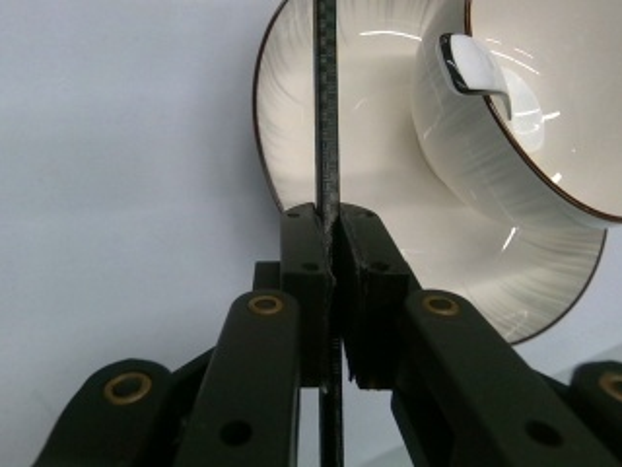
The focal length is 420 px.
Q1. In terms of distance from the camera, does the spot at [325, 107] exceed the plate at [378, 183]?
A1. No

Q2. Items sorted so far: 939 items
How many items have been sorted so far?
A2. 939 items

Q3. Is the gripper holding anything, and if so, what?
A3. The gripper is holding a long, thin, dark stick.

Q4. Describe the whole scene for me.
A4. A black gripper holds a thin dark stick above a pale surface. Beyond it is a shiny white plate with a dark rim, and a white bowl with a brown rim sits over the plate. A small white piece with a dark edge shows at the bowl's rim.

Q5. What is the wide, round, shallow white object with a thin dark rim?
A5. It is a plate.

